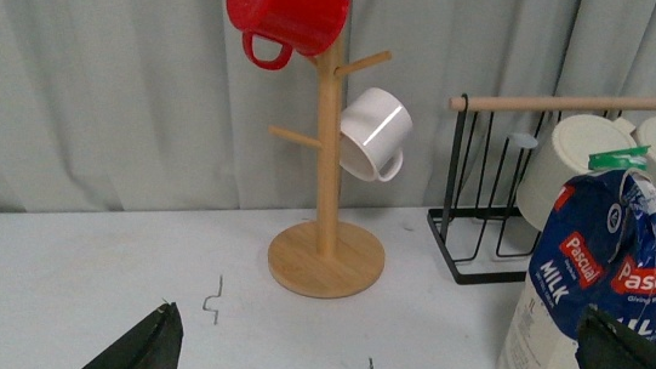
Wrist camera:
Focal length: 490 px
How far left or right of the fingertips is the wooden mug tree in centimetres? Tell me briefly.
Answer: Estimate: 1.3 cm to the left.
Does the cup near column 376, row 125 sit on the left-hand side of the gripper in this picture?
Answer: No.
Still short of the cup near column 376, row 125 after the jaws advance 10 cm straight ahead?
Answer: Yes.
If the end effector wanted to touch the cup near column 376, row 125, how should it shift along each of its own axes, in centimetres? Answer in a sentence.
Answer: Go 3.9 cm to the right, 9.3 cm down and 35.8 cm forward.
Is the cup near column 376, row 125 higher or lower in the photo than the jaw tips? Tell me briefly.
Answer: The cup near column 376, row 125 is higher in the photo.
